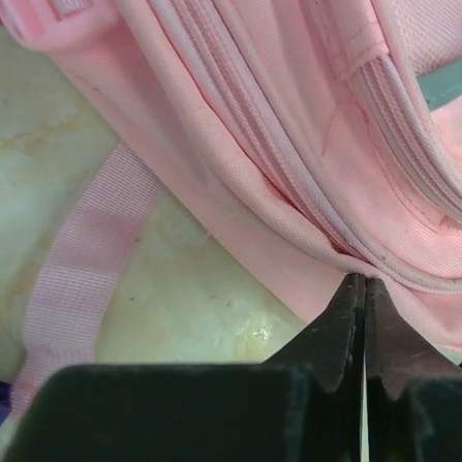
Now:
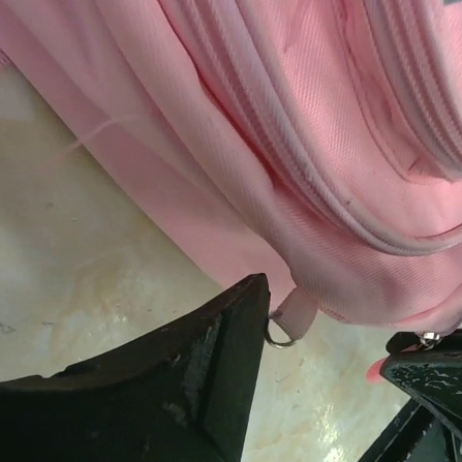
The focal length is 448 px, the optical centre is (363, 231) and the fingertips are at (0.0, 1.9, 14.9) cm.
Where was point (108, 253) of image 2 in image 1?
[251, 324]
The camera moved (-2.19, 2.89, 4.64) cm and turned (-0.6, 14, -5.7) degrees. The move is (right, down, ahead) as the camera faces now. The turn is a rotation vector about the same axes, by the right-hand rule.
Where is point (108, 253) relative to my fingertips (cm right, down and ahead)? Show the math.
Match in image 1: (251, 324)
Lens distortion: small
Without the rotation = (251, 324) rotated by (0.6, -14, 5.7) degrees = (115, 310)
Parallax in y = 310 - 253 = 57 px
Pixels from centre = 310 - 231 = 79 px
Depth = (focal length * move down - pixels from centre * move ahead) / parallax = (448 * 2.89 - 79 * 4.64) / 57 = (1294.72 - 366.56) / 57 = 928.16 / 57 = 16.3 cm
Right of the camera = (x - centre x) * depth / focal length = (108 - 363) * 16.3 / 448 = -9.3 cm
Down from the camera = (y - centre y) * depth / focal length = (253 - 231) * 16.3 / 448 = 0.8 cm
From the fingertips = (right, down, depth) - fingertips = (-9.3, 0.8, 16.3) - (0.0, 1.9, 14.9) = (-9.3, -1.1, 1.4) cm
Between the fingers? no
